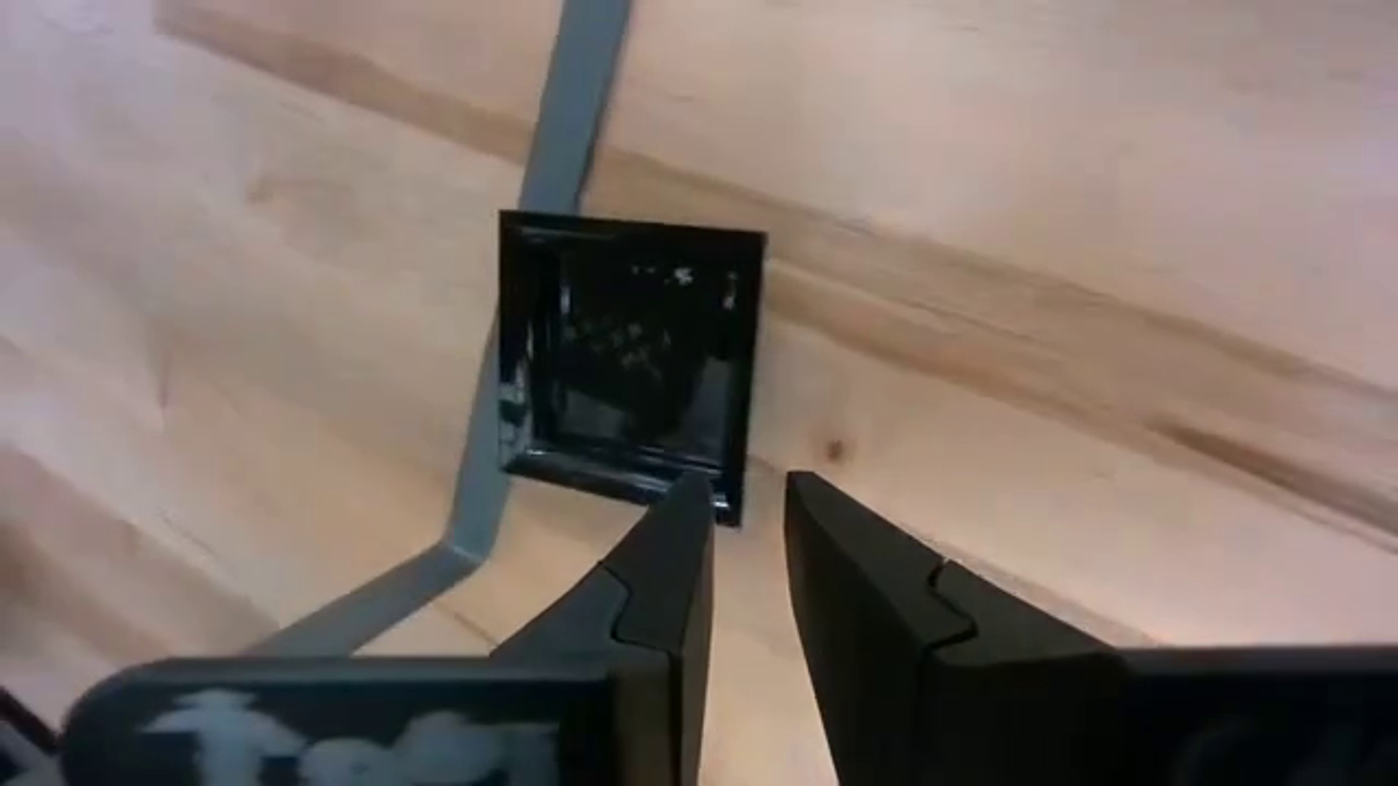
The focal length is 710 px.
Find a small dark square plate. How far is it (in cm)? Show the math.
Location: (628, 293)
Edges: (609, 494), (633, 224)
Size in pixels = √((633 − 609)² + (494 − 224)²) = 271 px
Real size ≈ 6.3 cm
Depth = focal length × real size ÷ size in pixels = 710 × 6.3 ÷ 271 = 16.5 cm
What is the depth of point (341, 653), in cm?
23.7
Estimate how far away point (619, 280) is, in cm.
16.2
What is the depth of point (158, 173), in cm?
22.4
